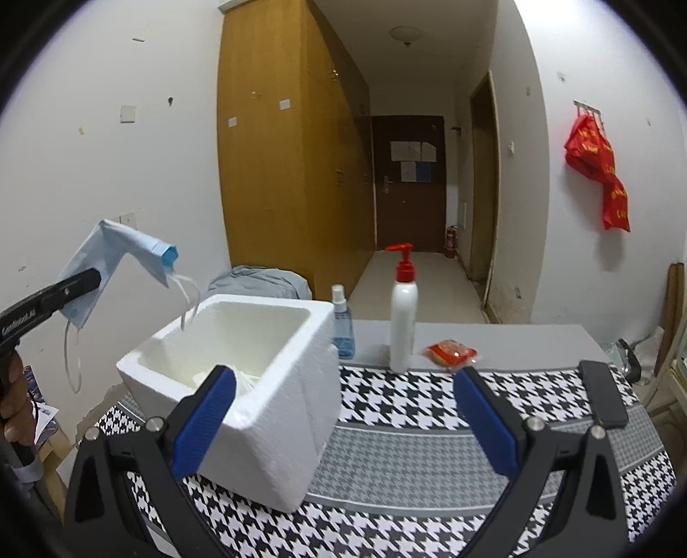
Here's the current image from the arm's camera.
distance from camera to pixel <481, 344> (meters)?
0.445 m
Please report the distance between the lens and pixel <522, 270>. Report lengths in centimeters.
132.4 cm
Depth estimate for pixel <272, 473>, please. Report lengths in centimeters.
15.6 cm
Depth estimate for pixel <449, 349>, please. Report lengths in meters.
0.410 m
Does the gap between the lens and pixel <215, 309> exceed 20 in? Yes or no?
No
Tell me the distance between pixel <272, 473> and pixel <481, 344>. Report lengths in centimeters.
42.9 cm
